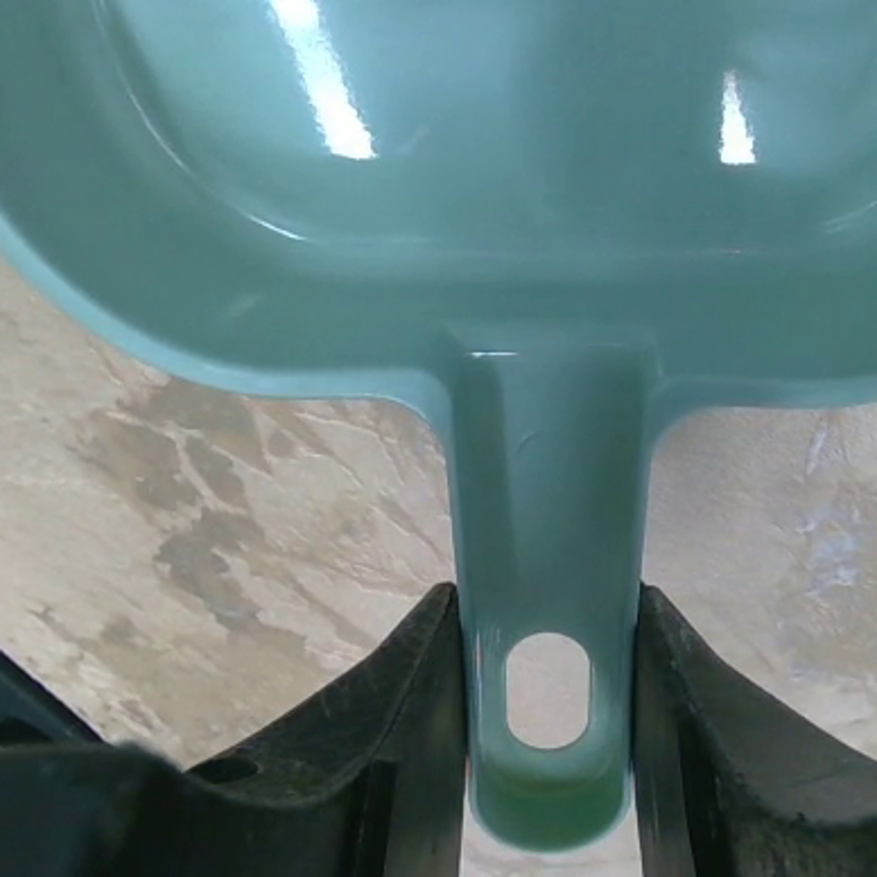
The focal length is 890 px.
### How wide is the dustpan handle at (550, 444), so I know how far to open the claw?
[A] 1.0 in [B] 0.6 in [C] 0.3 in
[A]

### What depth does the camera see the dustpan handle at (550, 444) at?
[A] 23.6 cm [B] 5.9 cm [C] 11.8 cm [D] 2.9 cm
[C]

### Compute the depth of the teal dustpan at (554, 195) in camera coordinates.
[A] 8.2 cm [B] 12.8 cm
[B]

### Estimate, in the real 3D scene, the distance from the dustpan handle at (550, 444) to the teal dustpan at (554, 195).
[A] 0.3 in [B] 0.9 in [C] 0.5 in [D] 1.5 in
[D]

